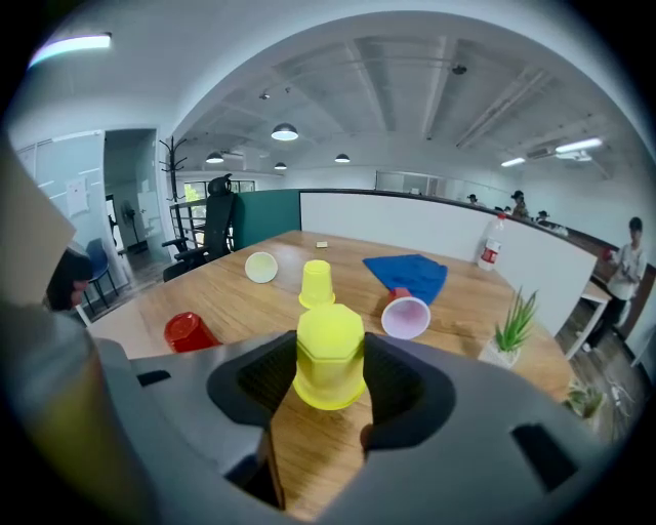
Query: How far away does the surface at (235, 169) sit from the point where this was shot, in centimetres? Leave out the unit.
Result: 435
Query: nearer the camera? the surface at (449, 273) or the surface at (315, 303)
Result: surface at (315, 303)
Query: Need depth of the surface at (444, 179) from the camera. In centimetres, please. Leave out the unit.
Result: 391
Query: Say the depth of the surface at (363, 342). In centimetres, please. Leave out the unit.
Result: 9
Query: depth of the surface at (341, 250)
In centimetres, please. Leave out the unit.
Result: 57
